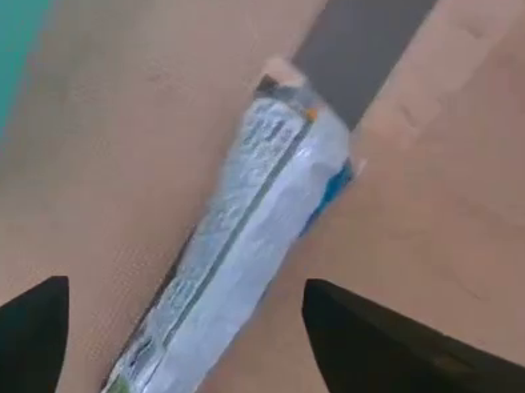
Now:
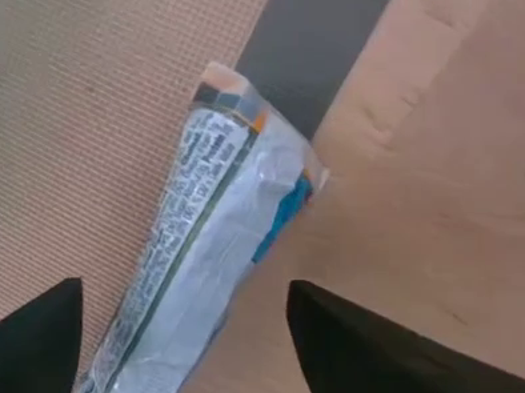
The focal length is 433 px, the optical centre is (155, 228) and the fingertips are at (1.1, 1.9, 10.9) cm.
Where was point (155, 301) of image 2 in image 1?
[217, 262]
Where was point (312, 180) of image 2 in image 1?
[352, 166]
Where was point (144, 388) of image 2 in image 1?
[200, 340]
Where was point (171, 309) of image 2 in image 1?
[231, 269]
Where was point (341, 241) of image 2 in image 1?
[374, 222]
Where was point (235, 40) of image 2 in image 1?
[292, 38]
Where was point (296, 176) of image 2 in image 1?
[342, 160]
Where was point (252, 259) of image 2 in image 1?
[301, 230]
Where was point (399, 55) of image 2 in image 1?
[434, 61]
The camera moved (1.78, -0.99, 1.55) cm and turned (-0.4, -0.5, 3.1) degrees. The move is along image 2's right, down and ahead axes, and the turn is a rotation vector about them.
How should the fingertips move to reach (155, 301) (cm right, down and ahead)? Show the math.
Same point in image 1: (217, 262)
Lens distortion: small
Without the rotation = (217, 262) rotated by (0.4, 0.5, -3.1) degrees = (222, 255)
Disparity in x = 222 − 155 = 67 px
Pixels from centre = 222 − 155 = 67 px
Depth = (focal length × move right − pixels from centre × move ahead) / disparity = (433 × 1.78 − 67 × 1.55) / 67 = (770.74 − 103.85) / 67 = 666.89 / 67 = 10.0 cm
Right of the camera = (x − centre x) × depth / focal length = (155 − 155) × 10.0 / 433 = 0.0 cm
Down from the camera = (y − centre y) × depth / focal length = (301 − 228) × 10.0 / 433 = 1.7 cm
From the fingertips = (right, down, depth) − fingertips = (0.0, 1.7, 10.0) − (1.1, 1.9, 10.9) = (-1.1, -0.2, -0.9) cm
Would closing now pinch that exact spot? yes
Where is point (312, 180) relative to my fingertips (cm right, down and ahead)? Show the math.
Same point in image 1: (352, 166)
Lens distortion: small
Without the rotation = (352, 166) rotated by (0.4, 0.5, -3.1) degrees = (353, 152)
Disparity in x = 353 − 312 = 41 px
Pixels from centre = 353 − 155 = 198 px
Depth = (focal length × move right − pixels from centre × move ahead) / disparity = (433 × 1.78 − 198 × 1.55) / 41 = (770.74 − 306.9) / 41 = 463.84 / 41 = 11.3 cm
Right of the camera = (x − centre x) × depth / focal length = (312 − 155) × 11.3 / 433 = 4.1 cm
Down from the camera = (y − centre y) × depth / focal length = (180 − 228) × 11.3 / 433 = -1.3 cm
From the fingertips = (right, down, depth) − fingertips = (4.1, -1.3, 11.3) − (1.1, 1.9, 10.9) = (3.0, -3.2, 0.4) cm
Would closing now pinch that exact spot? no
